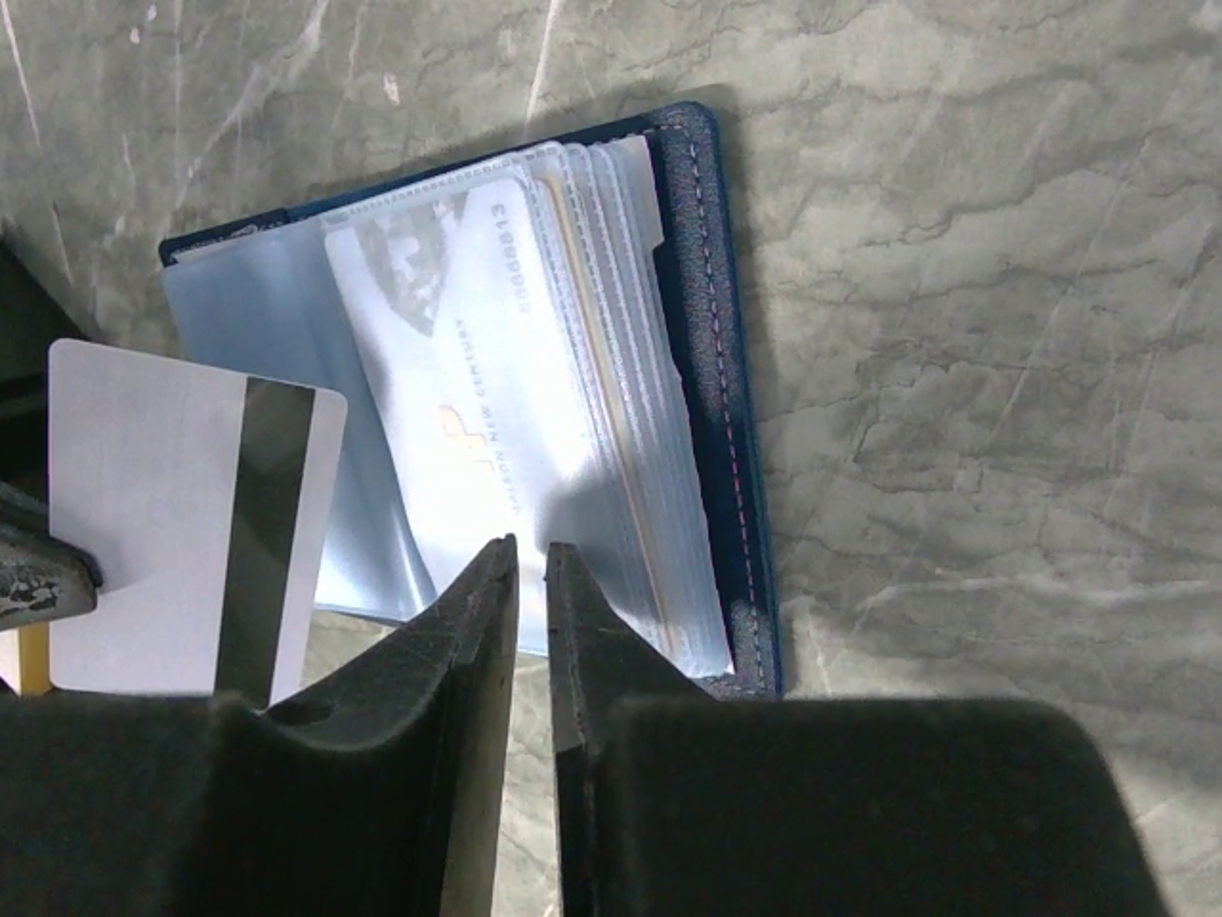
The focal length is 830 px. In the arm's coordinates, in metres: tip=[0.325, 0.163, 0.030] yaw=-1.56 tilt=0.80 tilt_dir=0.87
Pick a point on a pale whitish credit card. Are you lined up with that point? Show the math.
Pale whitish credit card: pixel (191, 447)
Going straight down, the gripper lands at: (601, 516)
Offset right in the image: about -0.066 m
Offset up in the image: about 0.013 m
Image right, in the arm's axes = (cos(yaw), sin(yaw)) = (cos(-1.56), sin(-1.56)) = (0.011, -1.000)
Image up, in the arm's axes = (-sin(yaw), cos(yaw)) = (1.000, 0.011)
Move = offset right * image right + offset up * image up = -0.066 * (0.011, -1.000) + 0.013 * (1.000, 0.011) = (0.012, 0.066) m
Goal = tip + move = (0.325, 0.163) + (0.012, 0.066) = (0.337, 0.229) m
Length of the move = sqrt(0.012^2 + 0.066^2) = 0.067 m
Lined up (within 0.02 m)? 0.067 >= 0.02, so no
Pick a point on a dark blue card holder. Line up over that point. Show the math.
Dark blue card holder: pixel (697, 266)
Going straight down, the gripper lands at: (601, 516)
Offset right in the image: about 0.022 m
Offset up in the image: about 0.052 m
Image right, in the arm's axes = (cos(yaw), sin(yaw)) = (cos(-1.56), sin(-1.56)) = (0.011, -1.000)
Image up, in the arm's axes = (-sin(yaw), cos(yaw)) = (1.000, 0.011)
Move = offset right * image right + offset up * image up = 0.022 * (0.011, -1.000) + 0.052 * (1.000, 0.011) = (0.052, -0.021) m
Goal = tip + move = (0.325, 0.163) + (0.052, -0.021) = (0.377, 0.142) m
Length of the move = sqrt(0.052^2 + (-0.021)^2) = 0.056 m
Lined up before moving (within 0.02 m)? 0.056 >= 0.02, so no
